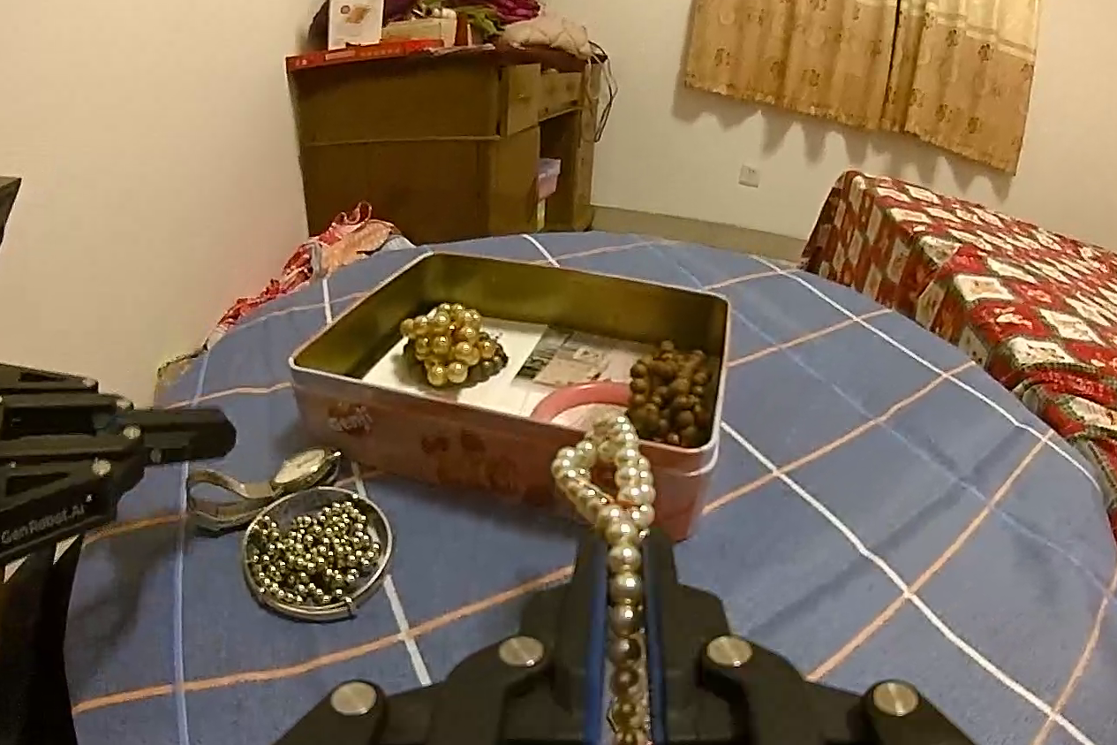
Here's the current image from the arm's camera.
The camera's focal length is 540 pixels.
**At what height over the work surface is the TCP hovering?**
The tips are 0.066 m up.

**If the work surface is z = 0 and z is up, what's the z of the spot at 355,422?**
It's 0.027 m up.

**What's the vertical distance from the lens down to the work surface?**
It's 0.171 m up.

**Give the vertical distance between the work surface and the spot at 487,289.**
Its height is 0.027 m.

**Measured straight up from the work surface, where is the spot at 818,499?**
It's 0.000 m up.

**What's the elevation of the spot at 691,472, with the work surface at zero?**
It's 0.037 m up.

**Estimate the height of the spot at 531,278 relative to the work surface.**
It's 0.039 m up.

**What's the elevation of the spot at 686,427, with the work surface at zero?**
It's 0.025 m up.

